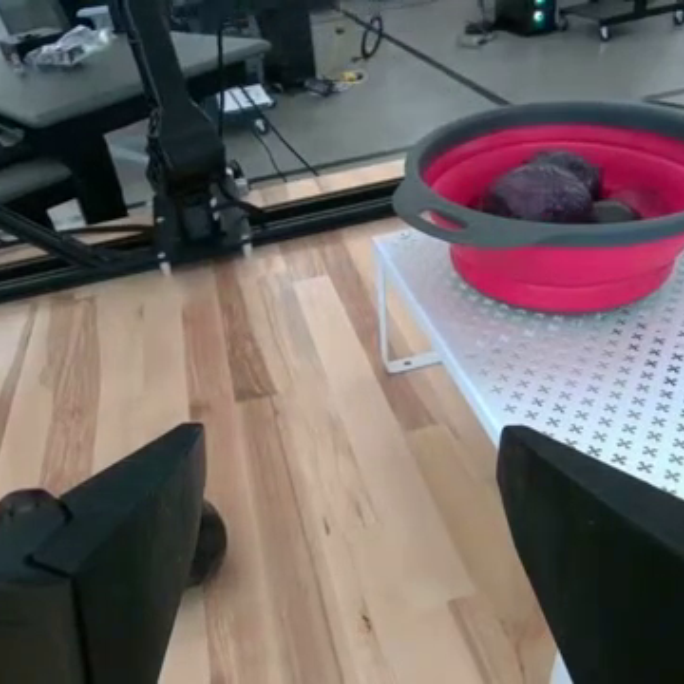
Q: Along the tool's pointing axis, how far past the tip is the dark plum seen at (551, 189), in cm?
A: 26
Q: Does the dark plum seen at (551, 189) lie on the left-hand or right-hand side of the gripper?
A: right
